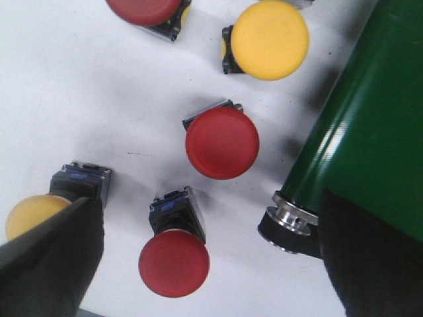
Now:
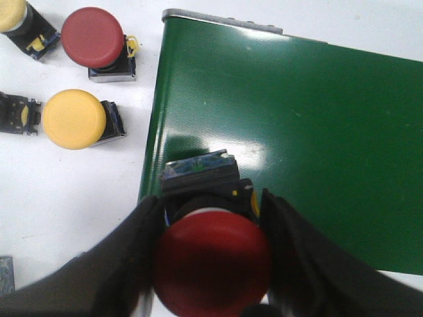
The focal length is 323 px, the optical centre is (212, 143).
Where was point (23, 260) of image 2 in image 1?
[122, 176]
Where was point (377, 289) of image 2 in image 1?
on the gripper
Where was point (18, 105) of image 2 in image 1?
[184, 1]
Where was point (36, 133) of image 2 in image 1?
[175, 40]
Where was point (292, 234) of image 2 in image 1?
on the gripper
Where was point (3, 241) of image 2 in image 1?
[106, 151]
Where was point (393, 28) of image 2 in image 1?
out of view
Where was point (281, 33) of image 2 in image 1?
out of view
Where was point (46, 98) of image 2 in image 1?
[195, 1]
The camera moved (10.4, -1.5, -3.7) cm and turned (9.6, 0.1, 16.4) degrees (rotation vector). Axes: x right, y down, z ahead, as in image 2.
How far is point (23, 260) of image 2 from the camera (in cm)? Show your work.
In image 1: (122, 176)
Lens distortion: small
With the camera's turn undone = (122, 176) rotated by (-9.6, -0.1, -16.4) degrees = (139, 257)
Shift in x = 139 − 23 = 116 px
Pixels from centre = 139 − 212 = -73 px
Depth = (focal length × move right − pixels from centre × move ahead) ÷ shift = (323 × 10.4 − (-73) × (-3.7)) ÷ 116 = (3359.2 − 270.1) ÷ 116 = 3089.1 ÷ 116 = 26.6 cm
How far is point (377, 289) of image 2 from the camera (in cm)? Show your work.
In image 1: it moves with the camera, so can't triangulate
Depth ≈ 6.5 cm
